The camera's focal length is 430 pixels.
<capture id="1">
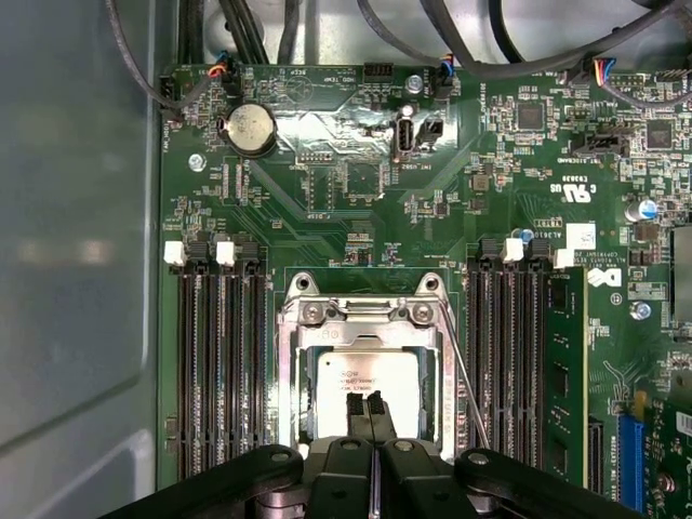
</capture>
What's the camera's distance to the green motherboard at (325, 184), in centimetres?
18.9 cm

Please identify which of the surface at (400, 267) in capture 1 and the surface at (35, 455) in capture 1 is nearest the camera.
the surface at (35, 455) in capture 1

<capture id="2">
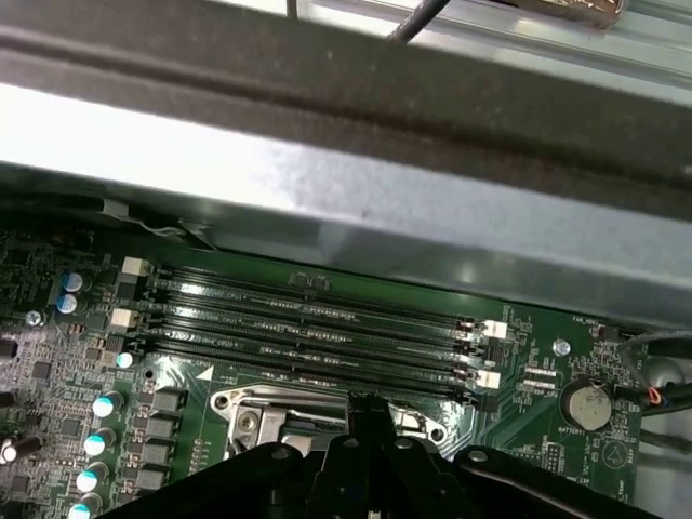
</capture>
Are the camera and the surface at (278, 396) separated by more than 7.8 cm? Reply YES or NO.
YES

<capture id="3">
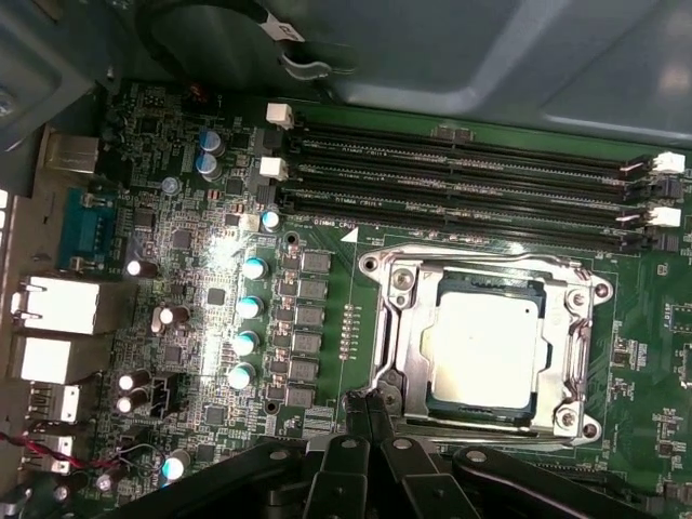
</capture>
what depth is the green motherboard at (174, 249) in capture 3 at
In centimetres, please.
17.1 cm

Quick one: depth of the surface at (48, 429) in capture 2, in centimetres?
17.6 cm

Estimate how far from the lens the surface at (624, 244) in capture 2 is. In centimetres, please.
4.3 cm

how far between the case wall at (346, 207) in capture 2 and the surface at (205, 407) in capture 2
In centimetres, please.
16.6 cm

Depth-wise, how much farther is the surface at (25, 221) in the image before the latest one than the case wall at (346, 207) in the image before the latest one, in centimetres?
11.4 cm

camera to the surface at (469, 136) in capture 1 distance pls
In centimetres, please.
19.0 cm

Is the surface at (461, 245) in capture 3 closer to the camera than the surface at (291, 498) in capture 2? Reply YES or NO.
NO

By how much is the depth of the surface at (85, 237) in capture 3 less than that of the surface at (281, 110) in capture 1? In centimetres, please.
3.0 cm

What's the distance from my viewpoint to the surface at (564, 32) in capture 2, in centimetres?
24.1 cm

